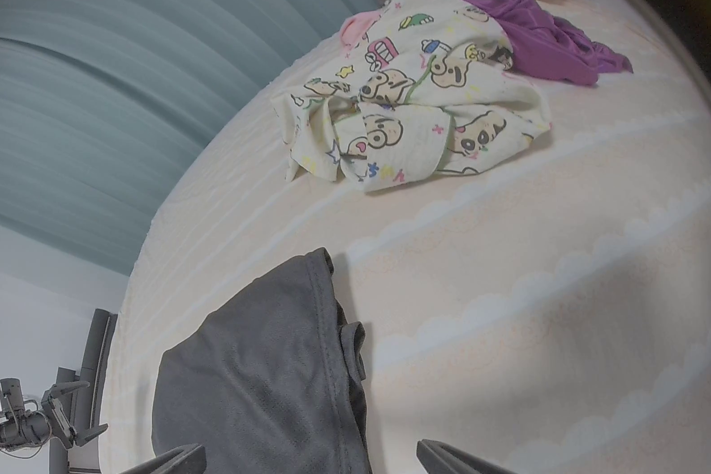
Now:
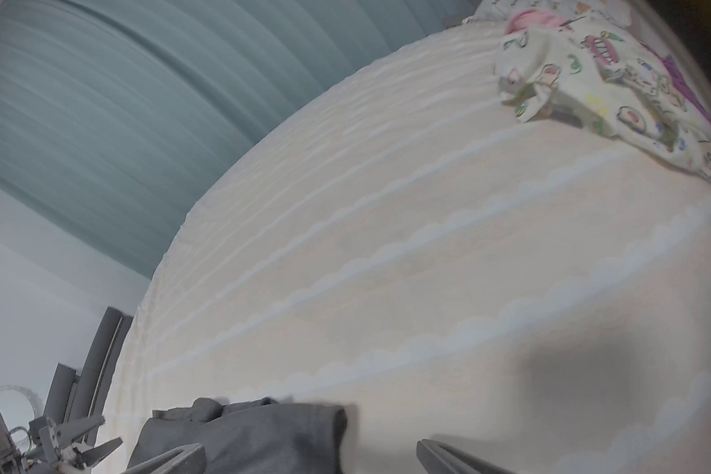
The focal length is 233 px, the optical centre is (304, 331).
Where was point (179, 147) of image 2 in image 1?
[138, 157]
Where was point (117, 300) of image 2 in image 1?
[103, 302]
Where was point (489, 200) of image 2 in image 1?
[238, 267]
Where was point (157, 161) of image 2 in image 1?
[120, 172]
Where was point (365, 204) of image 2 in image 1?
[207, 261]
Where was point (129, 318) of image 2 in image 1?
[115, 316]
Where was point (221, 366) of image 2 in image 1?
[156, 357]
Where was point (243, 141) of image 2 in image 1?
[193, 145]
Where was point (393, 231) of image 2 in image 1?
[208, 285]
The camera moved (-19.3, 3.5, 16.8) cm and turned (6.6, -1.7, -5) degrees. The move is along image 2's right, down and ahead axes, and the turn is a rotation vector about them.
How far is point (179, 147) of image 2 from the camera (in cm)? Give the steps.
Same point in image 1: (138, 157)
Lens distortion: too large to triangulate
Estimated depth ≈ 108.5 cm
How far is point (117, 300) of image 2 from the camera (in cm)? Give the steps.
Same point in image 1: (103, 302)
Lens distortion: too large to triangulate
Estimated depth ≈ 176.5 cm
